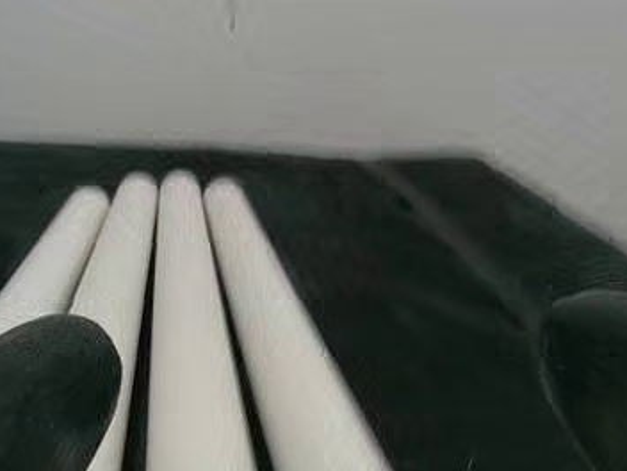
point (510,239) range from camera = 45.0cm
Euclidean point (202,4)–point (510,239) = 26.3cm
point (387,220)/point (280,348) closer to camera = Point (280,348)
